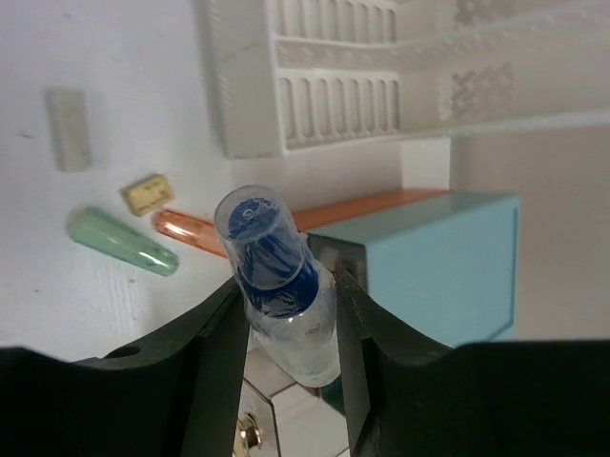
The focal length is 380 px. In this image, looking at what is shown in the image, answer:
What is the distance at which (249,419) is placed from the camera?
0.255 meters

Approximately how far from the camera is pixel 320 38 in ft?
1.271

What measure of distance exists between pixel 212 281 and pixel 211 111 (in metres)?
0.153

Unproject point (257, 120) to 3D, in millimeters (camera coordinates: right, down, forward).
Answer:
(-38, -86, 291)

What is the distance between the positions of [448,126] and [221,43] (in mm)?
265

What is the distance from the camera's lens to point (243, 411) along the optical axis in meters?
0.263

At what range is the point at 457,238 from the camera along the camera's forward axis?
0.327 meters

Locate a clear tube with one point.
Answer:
(272, 257)

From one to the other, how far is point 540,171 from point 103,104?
19.85 inches

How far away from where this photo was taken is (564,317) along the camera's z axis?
48.7cm

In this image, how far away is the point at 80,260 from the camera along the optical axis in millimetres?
281

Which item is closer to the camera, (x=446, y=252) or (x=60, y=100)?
(x=60, y=100)

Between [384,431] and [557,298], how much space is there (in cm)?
53.7

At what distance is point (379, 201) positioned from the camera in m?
0.399

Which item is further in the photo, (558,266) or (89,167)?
(558,266)

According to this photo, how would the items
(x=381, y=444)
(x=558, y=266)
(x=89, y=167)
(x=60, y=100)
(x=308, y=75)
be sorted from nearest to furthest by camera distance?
(x=381, y=444) < (x=60, y=100) < (x=89, y=167) < (x=308, y=75) < (x=558, y=266)

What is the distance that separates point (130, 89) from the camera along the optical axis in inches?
11.33

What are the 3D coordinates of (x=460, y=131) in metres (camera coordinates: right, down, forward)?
(0.161, -0.104, 0.391)
